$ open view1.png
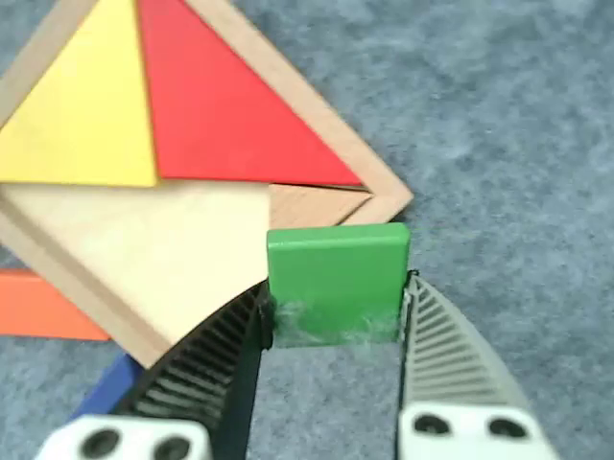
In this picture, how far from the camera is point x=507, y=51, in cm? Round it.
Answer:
14 cm.
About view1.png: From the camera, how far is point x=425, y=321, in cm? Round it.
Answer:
I'd estimate 10 cm.
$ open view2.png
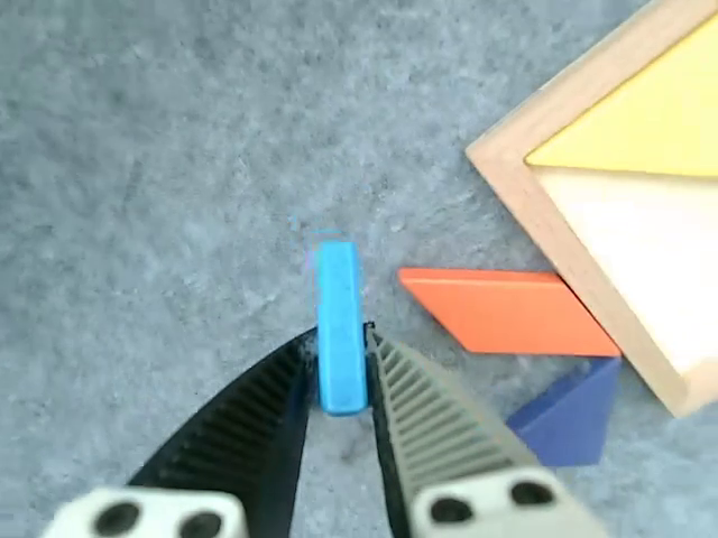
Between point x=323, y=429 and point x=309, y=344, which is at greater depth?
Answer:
Looks like point x=323, y=429.
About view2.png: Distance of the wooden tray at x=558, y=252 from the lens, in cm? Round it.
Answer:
Its depth is about 14 cm.
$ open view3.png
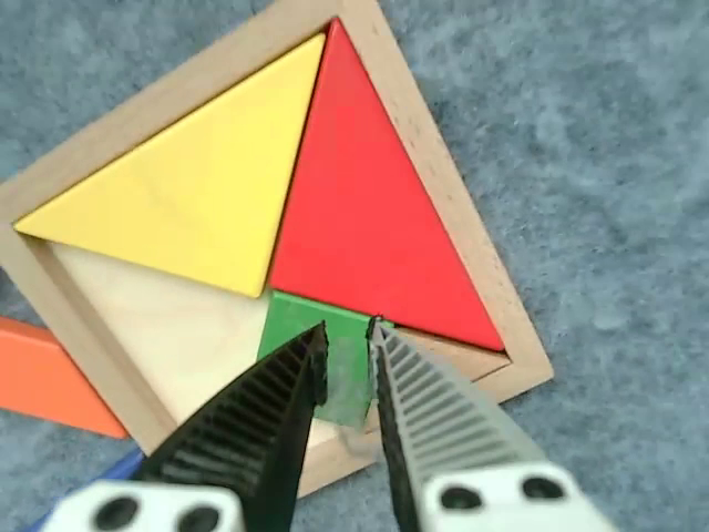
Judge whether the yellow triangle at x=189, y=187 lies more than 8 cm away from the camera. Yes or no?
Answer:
yes
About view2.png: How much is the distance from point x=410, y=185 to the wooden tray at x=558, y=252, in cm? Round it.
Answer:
That's roughly 5 cm.
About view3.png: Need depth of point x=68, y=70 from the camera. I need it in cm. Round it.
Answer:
Its depth is about 13 cm.
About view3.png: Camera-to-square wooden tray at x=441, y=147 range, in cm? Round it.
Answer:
13 cm, roughly.
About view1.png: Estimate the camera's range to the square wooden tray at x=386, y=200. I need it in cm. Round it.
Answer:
About 15 cm from the camera.
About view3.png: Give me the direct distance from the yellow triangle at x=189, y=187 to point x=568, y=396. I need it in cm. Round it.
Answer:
Straight line: 13 cm.
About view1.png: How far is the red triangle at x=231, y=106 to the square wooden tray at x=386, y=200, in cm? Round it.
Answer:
Close to 6 cm.
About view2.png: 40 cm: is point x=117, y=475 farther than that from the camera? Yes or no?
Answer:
no
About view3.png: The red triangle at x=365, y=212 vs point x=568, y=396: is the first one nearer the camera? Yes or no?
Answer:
yes
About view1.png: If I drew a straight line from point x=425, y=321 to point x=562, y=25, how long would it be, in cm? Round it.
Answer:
Best guess: 11 cm.
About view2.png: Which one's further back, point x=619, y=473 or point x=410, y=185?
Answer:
Probably point x=619, y=473.
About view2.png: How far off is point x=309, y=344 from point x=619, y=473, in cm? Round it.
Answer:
I get 15 cm.
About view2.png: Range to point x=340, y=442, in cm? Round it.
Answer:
It's 19 cm away.
